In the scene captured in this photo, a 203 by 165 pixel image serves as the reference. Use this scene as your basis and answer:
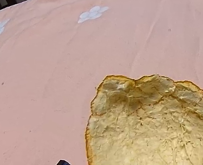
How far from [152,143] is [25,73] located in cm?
17.4

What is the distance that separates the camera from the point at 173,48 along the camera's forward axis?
175mm

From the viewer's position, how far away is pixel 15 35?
29.4 centimetres

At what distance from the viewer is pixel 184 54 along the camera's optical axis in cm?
16.8

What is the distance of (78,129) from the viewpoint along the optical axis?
146 millimetres

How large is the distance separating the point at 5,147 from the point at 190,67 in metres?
0.19

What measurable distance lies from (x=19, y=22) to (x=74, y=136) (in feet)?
0.92

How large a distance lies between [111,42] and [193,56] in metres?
0.09

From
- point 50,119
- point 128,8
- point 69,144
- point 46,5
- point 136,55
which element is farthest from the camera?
point 46,5

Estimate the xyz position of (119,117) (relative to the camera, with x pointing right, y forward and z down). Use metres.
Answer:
(0.011, 0.115, 0.021)

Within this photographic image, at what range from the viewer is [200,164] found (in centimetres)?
8.3

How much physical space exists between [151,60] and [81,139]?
0.316 ft

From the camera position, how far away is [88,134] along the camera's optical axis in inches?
4.57

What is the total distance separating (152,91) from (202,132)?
39 millimetres

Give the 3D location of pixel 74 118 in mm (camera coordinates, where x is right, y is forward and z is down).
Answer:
(-23, 154, 30)

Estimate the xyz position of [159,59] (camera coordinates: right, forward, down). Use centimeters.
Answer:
(5.4, 17.0, -2.3)

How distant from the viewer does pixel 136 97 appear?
113 millimetres

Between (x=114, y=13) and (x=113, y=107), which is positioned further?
(x=114, y=13)

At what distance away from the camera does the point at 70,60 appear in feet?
0.66

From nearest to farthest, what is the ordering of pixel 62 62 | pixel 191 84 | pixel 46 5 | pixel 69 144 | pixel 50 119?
pixel 191 84
pixel 69 144
pixel 50 119
pixel 62 62
pixel 46 5

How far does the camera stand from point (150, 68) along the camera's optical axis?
166 millimetres

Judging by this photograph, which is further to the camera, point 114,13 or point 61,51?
point 114,13

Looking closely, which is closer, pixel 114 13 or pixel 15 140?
pixel 15 140
